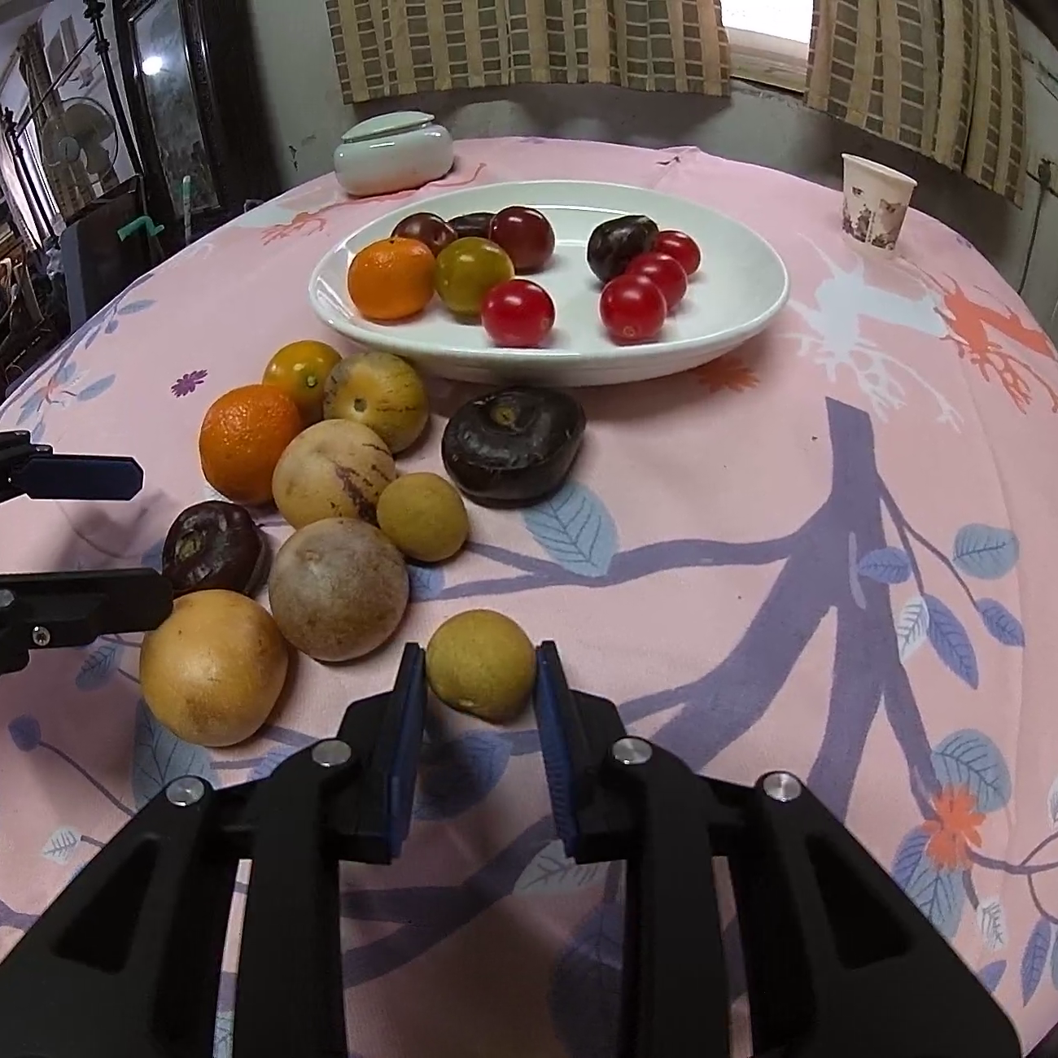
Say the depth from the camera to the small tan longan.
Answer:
Approximately 10.7 cm.
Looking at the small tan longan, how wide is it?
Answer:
2.6 cm wide.
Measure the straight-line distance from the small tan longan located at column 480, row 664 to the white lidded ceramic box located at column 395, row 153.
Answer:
~53.7 cm
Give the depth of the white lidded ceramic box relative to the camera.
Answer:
Estimated at 41.4 cm.
